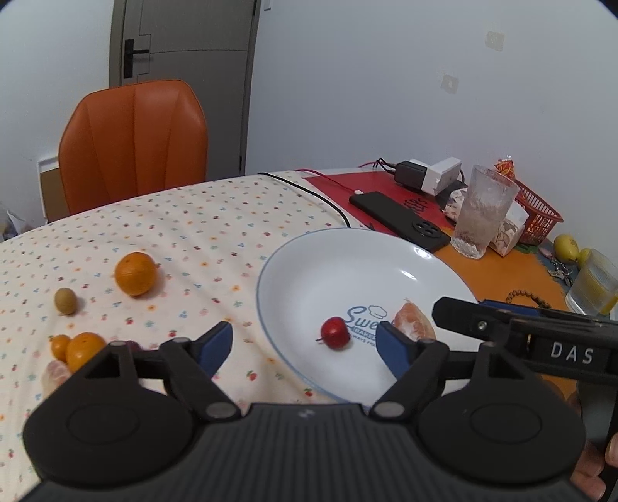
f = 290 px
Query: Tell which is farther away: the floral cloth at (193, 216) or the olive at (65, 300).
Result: floral cloth
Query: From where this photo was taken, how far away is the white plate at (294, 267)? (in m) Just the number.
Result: 0.275
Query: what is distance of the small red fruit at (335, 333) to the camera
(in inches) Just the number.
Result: 8.6
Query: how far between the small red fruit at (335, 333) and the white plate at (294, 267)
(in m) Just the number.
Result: 0.083
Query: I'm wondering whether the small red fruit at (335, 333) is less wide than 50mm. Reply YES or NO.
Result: YES
